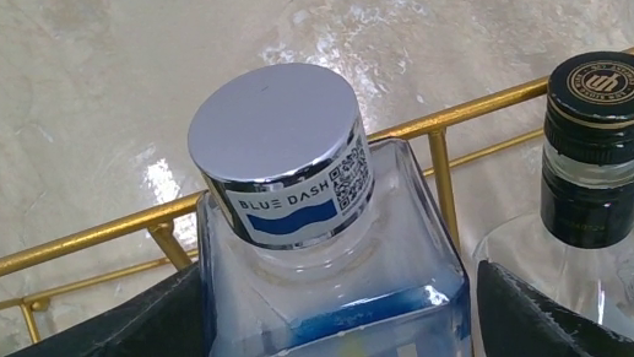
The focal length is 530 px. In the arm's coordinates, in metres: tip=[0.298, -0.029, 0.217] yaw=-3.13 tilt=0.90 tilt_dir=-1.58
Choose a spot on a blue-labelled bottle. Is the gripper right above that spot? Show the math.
Blue-labelled bottle: at (335, 277)
Where the gripper would land: (346, 274)
Offset right in the picture: about -0.003 m
Offset up in the picture: about 0.002 m
Picture right, in the arm's axes = (cos(yaw), sin(yaw)) = (cos(-3.13), sin(-3.13)) = (-1.000, -0.012)
Picture up, in the arm's axes = (-sin(yaw), cos(yaw)) = (0.012, -1.000)
Move = offset right * picture right + offset up * picture up = -0.003 * (-1.000, -0.012) + 0.002 * (0.012, -1.000) = (0.003, -0.002) m
Target = tip + move = (0.298, -0.029) + (0.003, -0.002) = (0.301, -0.031) m
Distance to move = sqrt(0.003^2 + (-0.002)^2) = 0.004 m
Lined up (within 0.02 m)? 0.004 < 0.02, so yes
